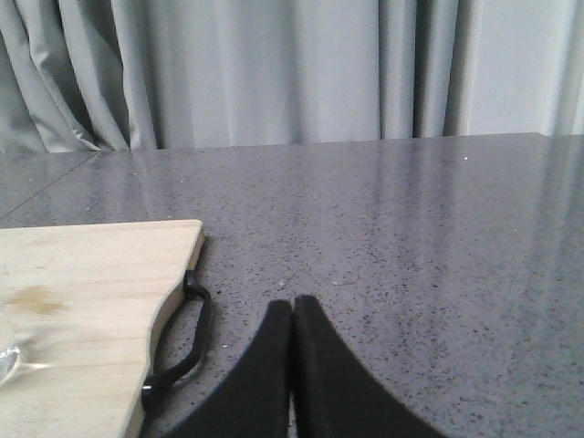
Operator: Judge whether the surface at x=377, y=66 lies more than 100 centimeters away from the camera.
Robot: no
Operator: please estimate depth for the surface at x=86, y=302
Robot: 27.1 centimeters
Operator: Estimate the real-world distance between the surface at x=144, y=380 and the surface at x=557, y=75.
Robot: 68.2 centimeters
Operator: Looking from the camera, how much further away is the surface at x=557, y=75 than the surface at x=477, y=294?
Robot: 35.2 centimeters
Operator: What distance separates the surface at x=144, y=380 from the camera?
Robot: 21.0 centimeters
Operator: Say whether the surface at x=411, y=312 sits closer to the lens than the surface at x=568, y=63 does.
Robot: yes
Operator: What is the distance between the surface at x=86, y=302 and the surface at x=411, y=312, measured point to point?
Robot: 19.9 centimeters
